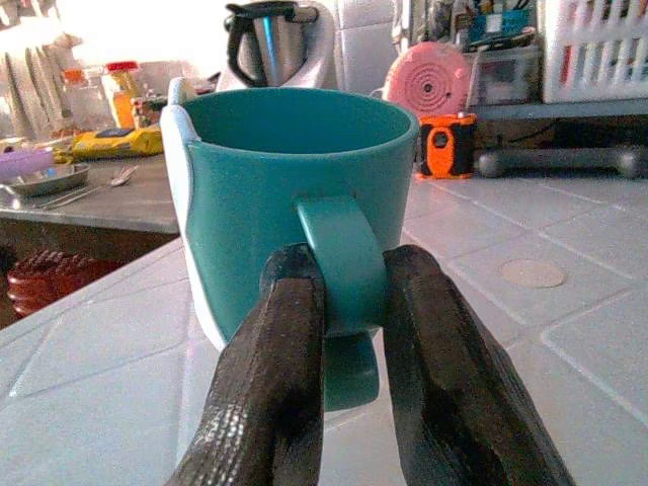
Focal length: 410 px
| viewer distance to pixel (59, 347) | 28 centimetres. |
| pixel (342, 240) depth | 9 centimetres. |
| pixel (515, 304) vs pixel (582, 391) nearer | Pixel (582, 391). |
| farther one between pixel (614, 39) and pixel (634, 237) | Pixel (614, 39). |
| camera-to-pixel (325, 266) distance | 9 centimetres. |
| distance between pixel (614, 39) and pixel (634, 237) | 31 centimetres. |
